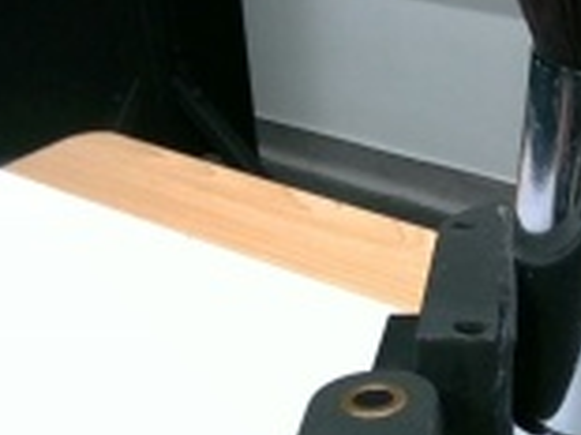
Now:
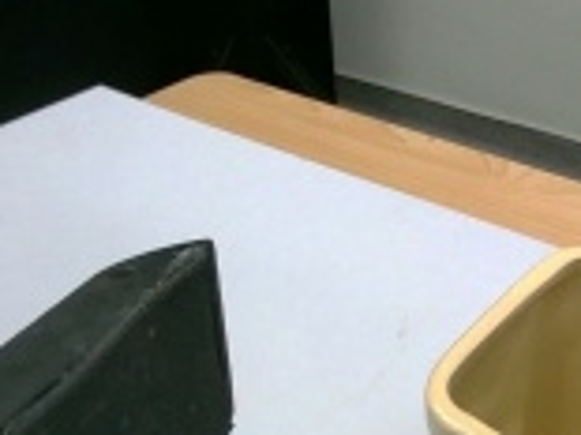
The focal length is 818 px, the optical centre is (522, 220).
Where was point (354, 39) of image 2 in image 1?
[273, 80]
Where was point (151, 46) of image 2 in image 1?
[50, 92]
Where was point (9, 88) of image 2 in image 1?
out of view
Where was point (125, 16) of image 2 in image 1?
[19, 61]
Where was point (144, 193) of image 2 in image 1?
out of view
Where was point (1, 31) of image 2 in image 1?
out of view
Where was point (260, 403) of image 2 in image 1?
out of view
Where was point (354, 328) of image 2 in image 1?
out of view
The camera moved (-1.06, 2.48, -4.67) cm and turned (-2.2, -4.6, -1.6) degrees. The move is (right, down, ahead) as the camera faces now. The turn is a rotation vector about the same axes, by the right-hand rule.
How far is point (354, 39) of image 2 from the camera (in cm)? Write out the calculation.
Same point in image 1: (273, 80)
Lens distortion: small
Corrected for the turn = (273, 80) rotated by (2.2, 4.6, 1.6) degrees = (346, 45)
Parallax in x = 346 − 354 = -8 px, too small to triangulate
Depth ≈ 189.8 cm
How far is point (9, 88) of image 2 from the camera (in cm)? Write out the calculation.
Same point in image 1: out of view, so can't triangulate
Depth ≈ 136.5 cm
